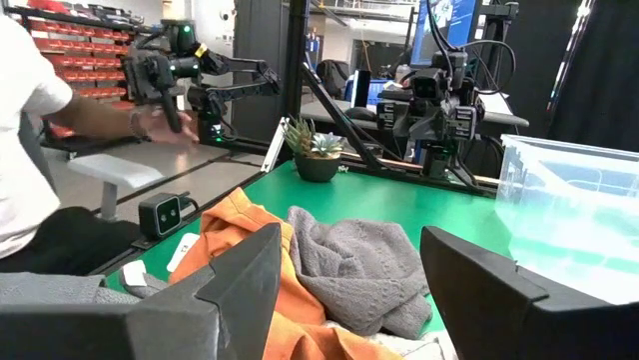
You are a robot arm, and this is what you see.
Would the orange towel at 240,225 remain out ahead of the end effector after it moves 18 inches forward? No.
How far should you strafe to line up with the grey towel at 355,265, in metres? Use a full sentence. Measured left/right from the fingertips, the grey towel at 355,265 sits 0.020 metres right.
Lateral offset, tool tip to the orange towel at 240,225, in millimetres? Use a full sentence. Lining my fingers up with the orange towel at 240,225 takes a sideways move of 92 millimetres left.
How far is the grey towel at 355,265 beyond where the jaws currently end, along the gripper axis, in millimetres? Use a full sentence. For the fingertips to be even with the grey towel at 355,265, the arm must advance 170 millimetres.
